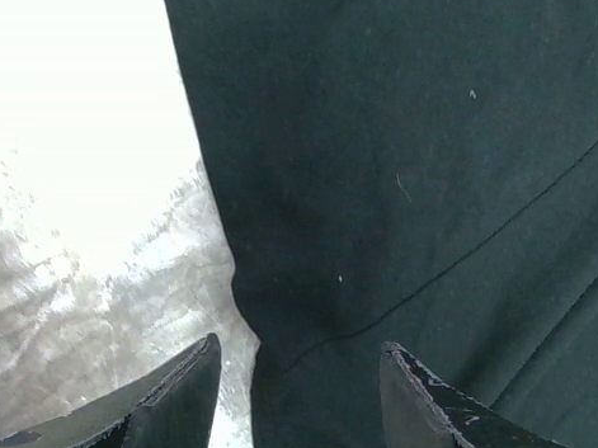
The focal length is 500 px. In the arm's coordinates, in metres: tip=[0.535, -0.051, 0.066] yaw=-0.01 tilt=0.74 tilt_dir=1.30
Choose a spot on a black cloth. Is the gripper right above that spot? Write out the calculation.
Black cloth: at (474, 175)
Spot straight below the gripper: (276, 316)
Gap right in the picture ≈ 0.080 m
Gap up in the picture ≈ 0.056 m
Picture right, in the arm's axes = (cos(yaw), sin(yaw)) = (cos(-0.01), sin(-0.01)) = (1.000, -0.010)
Picture up, in the arm's axes = (-sin(yaw), cos(yaw)) = (0.010, 1.000)
Move = gap right · picture right + gap up · picture up = 0.080 · (1.000, -0.010) + 0.056 · (0.010, 1.000) = (0.081, 0.055) m
New position = tip + move = (0.535, -0.051) + (0.081, 0.055) = (0.616, 0.004) m
Distance to move = √(0.081² + 0.055²) = 0.098 m
Lined up (within 0.02 m)? 0.098 ≥ 0.02, so no
